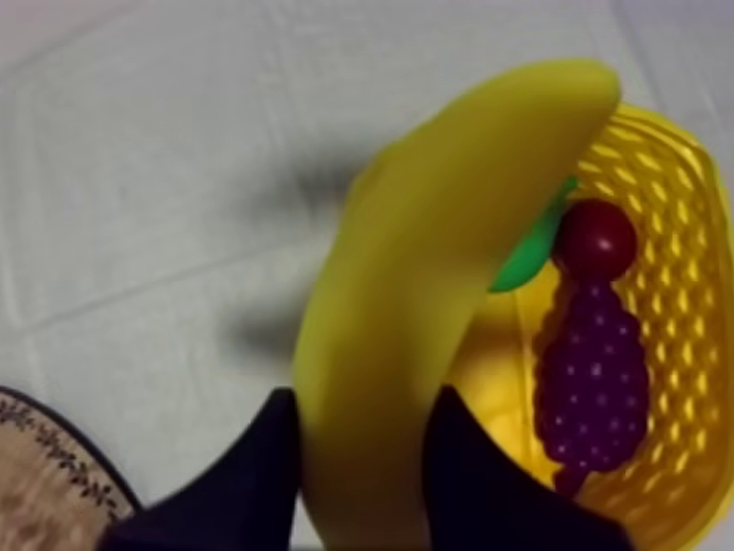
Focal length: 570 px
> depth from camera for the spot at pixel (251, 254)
Somewhere near 34.3 centimeters.
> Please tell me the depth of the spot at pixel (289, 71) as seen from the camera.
Looks like 35.0 centimeters.
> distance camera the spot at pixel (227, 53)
Around 35.4 centimeters.
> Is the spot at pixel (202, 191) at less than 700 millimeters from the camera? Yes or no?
Yes.
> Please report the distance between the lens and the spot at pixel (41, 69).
Looks like 36.7 centimeters.
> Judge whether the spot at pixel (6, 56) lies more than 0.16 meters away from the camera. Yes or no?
Yes.
